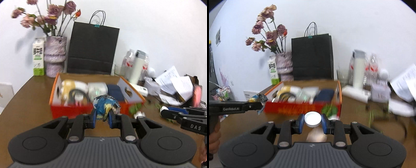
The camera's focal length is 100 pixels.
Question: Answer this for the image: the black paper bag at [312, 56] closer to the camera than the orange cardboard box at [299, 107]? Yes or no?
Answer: no

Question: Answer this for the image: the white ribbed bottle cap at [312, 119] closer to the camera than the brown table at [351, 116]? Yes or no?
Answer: yes

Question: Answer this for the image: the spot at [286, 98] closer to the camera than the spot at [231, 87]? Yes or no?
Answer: yes

